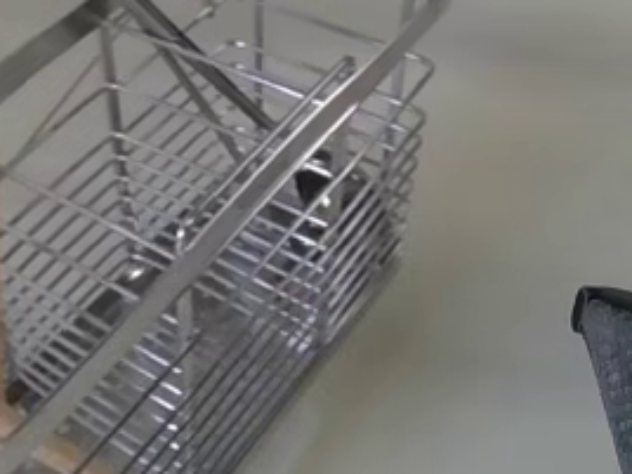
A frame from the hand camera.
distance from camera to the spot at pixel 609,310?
3.9 inches

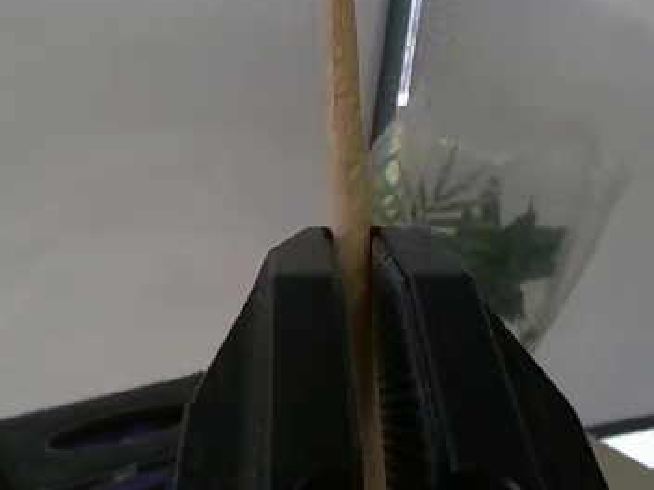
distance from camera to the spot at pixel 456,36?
33.6 inches

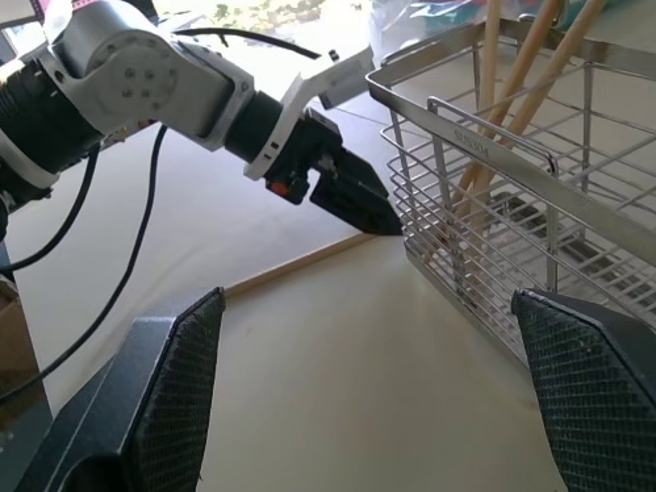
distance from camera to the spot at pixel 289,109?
13.2 inches

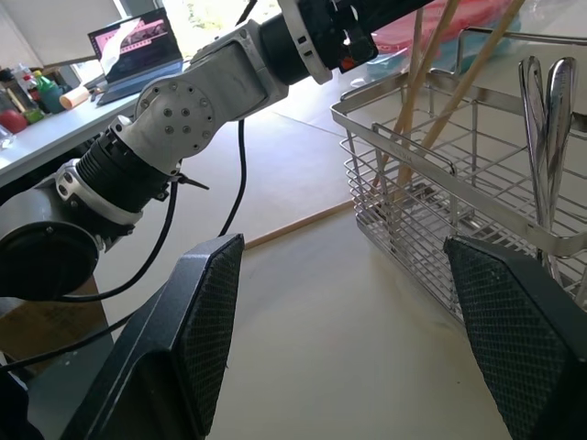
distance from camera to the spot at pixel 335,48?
9.0 inches

